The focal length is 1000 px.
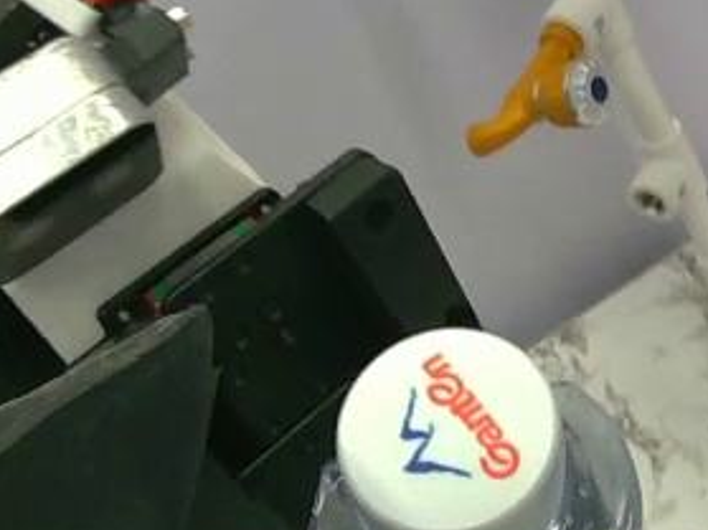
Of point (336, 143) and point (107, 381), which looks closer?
point (107, 381)

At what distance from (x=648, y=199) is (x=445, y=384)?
59.2 centimetres

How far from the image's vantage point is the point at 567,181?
824mm

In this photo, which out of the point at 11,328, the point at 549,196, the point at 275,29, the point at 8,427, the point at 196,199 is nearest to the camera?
the point at 8,427

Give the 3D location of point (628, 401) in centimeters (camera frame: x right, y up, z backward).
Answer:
(21.5, -10.8, -76.6)

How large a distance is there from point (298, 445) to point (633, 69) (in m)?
0.467

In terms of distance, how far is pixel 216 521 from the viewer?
222 millimetres

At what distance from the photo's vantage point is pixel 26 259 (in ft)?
0.687

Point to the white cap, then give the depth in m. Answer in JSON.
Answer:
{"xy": [445, 455], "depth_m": 0.137}

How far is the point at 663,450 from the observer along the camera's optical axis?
71.8 centimetres

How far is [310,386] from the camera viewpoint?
0.822 feet

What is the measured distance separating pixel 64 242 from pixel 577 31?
450mm

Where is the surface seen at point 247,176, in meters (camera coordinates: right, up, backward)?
(-0.025, 0.022, -0.245)

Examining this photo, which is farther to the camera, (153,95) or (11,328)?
(11,328)

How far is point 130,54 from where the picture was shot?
20.5 cm

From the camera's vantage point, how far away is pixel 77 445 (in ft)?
0.372

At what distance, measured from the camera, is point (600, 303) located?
89.9 centimetres

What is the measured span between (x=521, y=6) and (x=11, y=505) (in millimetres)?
688
